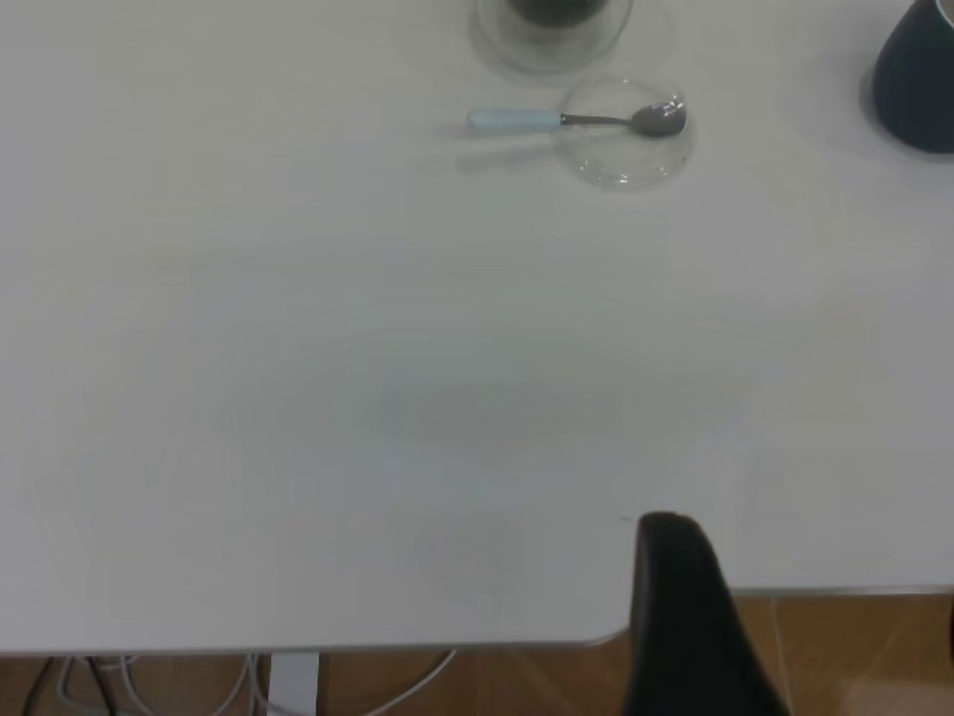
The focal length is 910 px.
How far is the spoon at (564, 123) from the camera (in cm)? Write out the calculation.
True size ~ 13.6 cm
Edge pixels: (472, 128), (686, 118)
Size in pixels = sqrt((686 - 472)**2 + (128 - 118)**2) = 214 px
Depth = focal length * true size / size in pixels = 910 * 13.6 / 214 = 57.8 cm
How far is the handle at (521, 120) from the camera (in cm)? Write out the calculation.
True size ~ 6.0 cm
Edge pixels: (467, 120), (561, 120)
Size in pixels = 561 - 467 = 94 px
Depth = focal length * true size / size in pixels = 910 * 6.0 / 94 = 58.1 cm
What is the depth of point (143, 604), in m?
0.45
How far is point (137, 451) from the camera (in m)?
0.48
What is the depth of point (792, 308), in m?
0.53
